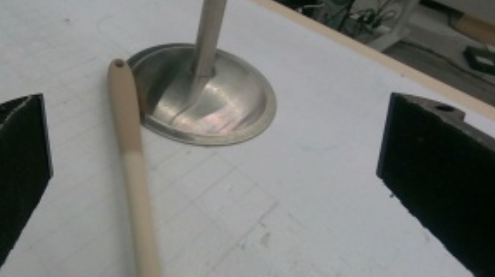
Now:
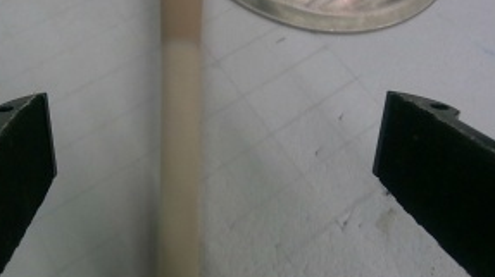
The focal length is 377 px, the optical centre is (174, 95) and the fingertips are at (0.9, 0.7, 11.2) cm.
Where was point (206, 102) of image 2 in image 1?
[150, 189]
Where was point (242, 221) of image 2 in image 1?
[182, 252]
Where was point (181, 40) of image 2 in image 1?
[133, 152]
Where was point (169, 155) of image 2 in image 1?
[134, 214]
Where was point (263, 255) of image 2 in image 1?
[198, 269]
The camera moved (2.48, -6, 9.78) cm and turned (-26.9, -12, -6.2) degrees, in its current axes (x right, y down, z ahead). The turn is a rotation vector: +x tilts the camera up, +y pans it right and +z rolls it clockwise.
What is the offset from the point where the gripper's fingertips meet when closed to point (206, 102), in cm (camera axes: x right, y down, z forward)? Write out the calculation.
In image 1: (150, 189)
Lens distortion: small
With the camera's turn undone = (150, 189) rotated by (26.9, 12, 6.2) degrees = (230, 10)
Parallax in y = 10 - 102 = -92 px
Pixels from centre = 10 - 95 = -85 px
Depth = (focal length * move down - pixels from centre * move ahead) / parallax = (377 * (-6) - (-85) * 9.78) / (-92) = (-2262 - (-831.3)) / (-92) = -1430.7 / (-92) = 15.6 cm
Right of the camera = (x - centre x) * depth / focal length = (206 - 174) * 15.6 / 377 = 1.3 cm
Down from the camera = (y - centre y) * depth / focal length = (102 - 95) * 15.6 / 377 = 0.3 cm
From the fingertips = (right, down, depth) - fingertips = (1.3, 0.3, 15.6) - (0.9, 0.7, 11.2) = (0.4, -0.4, 4.4) cm
Would closing now pinch that exact spot? no
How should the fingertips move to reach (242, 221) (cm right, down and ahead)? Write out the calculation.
In image 1: (182, 252)
Lens distortion: small
With the camera's turn undone = (182, 252) rotated by (26.9, 12, 6.2) degrees = (253, 72)
Parallax in y = 72 - 221 = -149 px
Pixels from centre = 72 - 95 = -23 px
Depth = (focal length * move down - pixels from centre * move ahead) / parallax = (377 * (-6) - (-23) * 9.78) / (-149) = (-2262 - (-224.94)) / (-149) = -2037.06 / (-149) = 13.7 cm
Right of the camera = (x - centre x) * depth / focal length = (242 - 174) * 13.7 / 377 = 2.5 cm
Down from the camera = (y - centre y) * depth / focal length = (221 - 95) * 13.7 / 377 = 4.6 cm
From the fingertips = (right, down, depth) - fingertips = (2.5, 4.6, 13.7) - (0.9, 0.7, 11.2) = (1.6, 3.9, 2.5) cm
Would closing now pinch that exact spot? no
